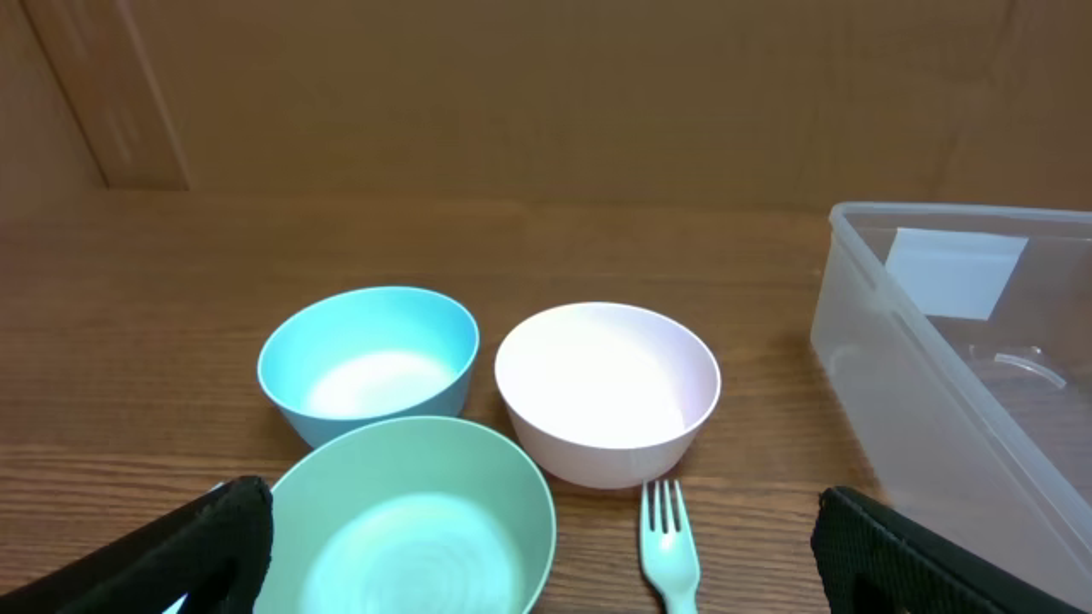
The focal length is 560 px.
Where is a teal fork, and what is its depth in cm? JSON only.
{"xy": [669, 551], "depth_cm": 24.6}
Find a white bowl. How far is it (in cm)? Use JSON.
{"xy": [608, 374], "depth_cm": 34.4}
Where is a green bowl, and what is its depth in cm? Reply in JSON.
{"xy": [415, 522], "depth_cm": 26.2}
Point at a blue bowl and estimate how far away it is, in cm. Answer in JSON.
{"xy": [365, 360], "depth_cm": 36.0}
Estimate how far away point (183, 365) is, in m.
0.365
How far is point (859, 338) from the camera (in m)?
0.309
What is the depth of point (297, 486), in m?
0.235
